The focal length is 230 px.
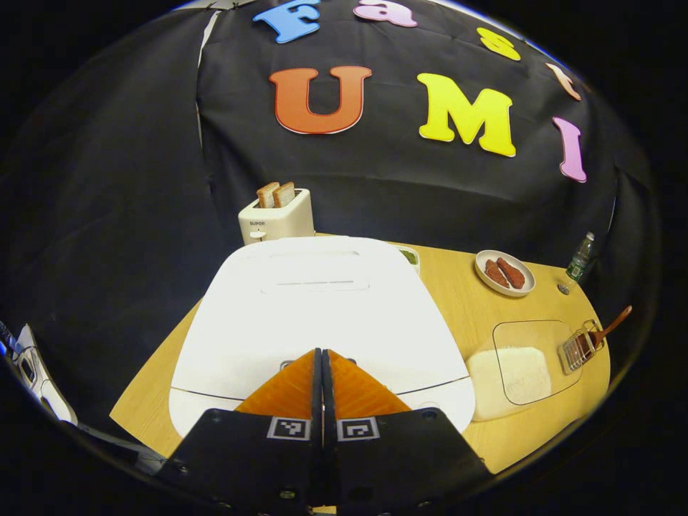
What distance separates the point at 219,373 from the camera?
0.14 meters

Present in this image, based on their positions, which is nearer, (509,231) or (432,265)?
(432,265)

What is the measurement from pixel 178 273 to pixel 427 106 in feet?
3.39

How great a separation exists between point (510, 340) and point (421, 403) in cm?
37.5

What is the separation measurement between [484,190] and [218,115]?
0.93 metres

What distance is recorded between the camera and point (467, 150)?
57.4cm

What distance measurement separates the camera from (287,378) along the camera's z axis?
108 millimetres

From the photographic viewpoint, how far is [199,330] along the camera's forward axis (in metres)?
0.17

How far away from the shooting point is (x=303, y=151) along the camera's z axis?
0.64 metres

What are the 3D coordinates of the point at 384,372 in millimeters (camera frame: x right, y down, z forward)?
(32, 97, 151)

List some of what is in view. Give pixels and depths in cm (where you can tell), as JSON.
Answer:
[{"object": "toaster", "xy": [276, 215], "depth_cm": 42.8}, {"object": "white rice cooker", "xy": [316, 315]}, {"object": "spoon", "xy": [610, 326]}]

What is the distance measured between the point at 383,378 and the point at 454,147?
731mm

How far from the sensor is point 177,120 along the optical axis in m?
0.44

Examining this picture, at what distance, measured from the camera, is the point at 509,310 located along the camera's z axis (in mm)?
425

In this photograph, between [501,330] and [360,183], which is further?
[360,183]

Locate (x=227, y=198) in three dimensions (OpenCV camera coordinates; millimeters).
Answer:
(-412, -243, 717)

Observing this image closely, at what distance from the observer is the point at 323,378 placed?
0.11 meters

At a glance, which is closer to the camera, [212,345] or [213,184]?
[212,345]
